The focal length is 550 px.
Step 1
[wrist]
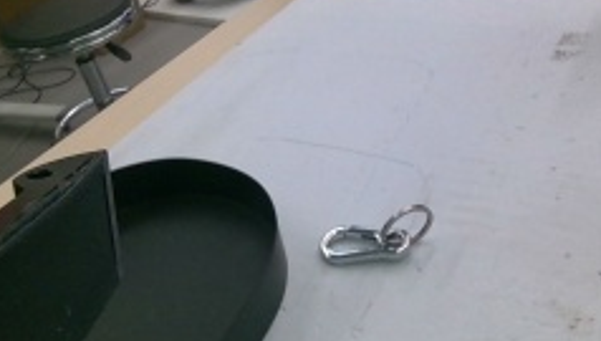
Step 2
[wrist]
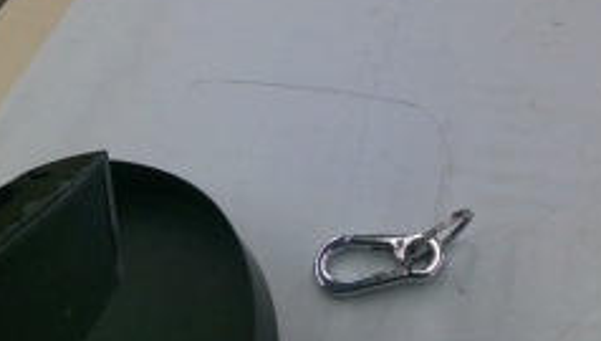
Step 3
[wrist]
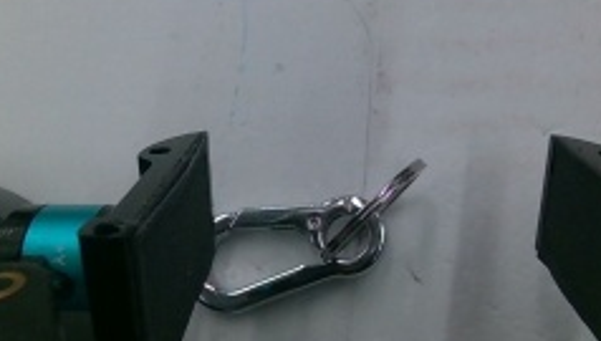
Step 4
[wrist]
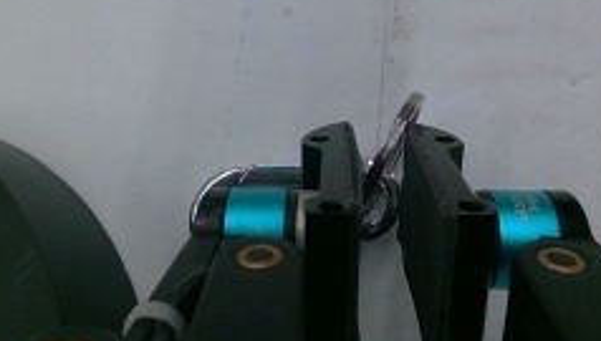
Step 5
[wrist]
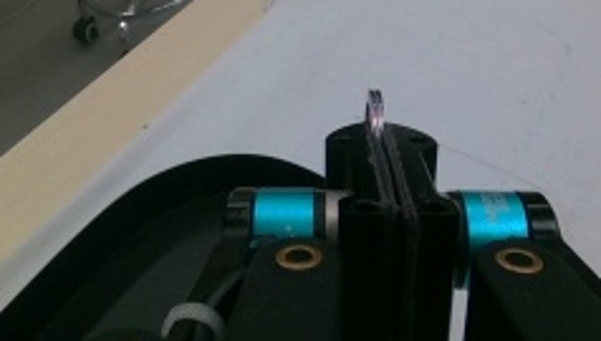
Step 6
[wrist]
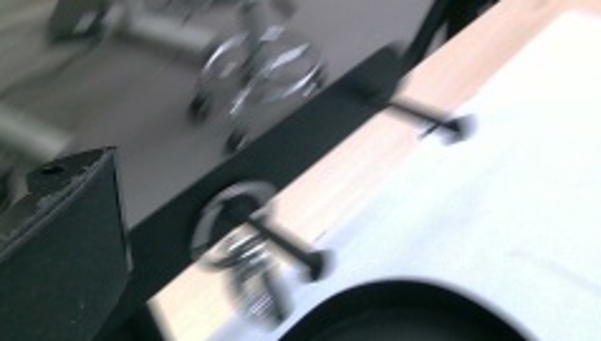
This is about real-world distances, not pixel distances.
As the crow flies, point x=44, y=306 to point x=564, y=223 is thirty-seven centimetres.
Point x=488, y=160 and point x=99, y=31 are one hundred eighty-five centimetres apart.
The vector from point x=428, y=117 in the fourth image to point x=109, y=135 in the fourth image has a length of eight centimetres.
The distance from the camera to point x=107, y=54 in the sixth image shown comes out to one hundred ninety centimetres.
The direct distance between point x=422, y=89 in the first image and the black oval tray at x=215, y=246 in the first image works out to twenty centimetres.
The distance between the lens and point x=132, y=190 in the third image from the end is fourteen centimetres.
